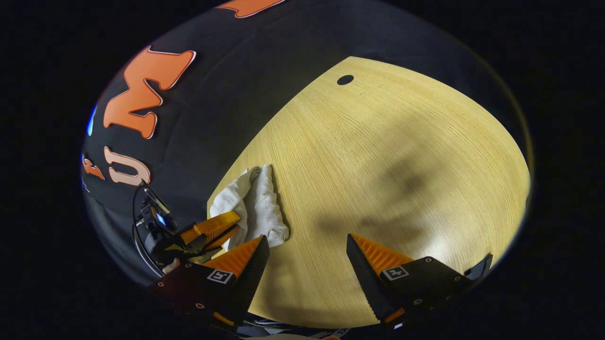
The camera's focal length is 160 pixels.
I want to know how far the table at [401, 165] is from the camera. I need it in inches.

7.6in

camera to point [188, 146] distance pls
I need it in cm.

43.1cm

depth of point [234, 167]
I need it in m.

0.612m

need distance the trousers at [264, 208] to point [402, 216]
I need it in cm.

26.3cm

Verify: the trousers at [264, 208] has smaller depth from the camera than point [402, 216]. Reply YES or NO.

NO

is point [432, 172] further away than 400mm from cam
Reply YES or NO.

NO

